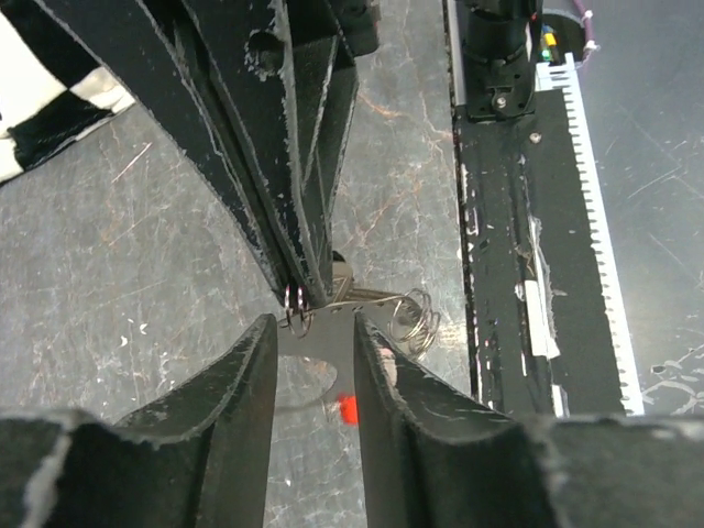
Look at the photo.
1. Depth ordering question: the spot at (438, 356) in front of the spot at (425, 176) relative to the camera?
Yes
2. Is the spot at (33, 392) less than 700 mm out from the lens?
Yes
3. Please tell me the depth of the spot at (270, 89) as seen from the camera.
103 mm
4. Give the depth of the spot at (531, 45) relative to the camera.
537 mm
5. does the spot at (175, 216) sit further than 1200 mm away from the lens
No
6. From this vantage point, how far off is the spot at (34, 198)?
577 mm
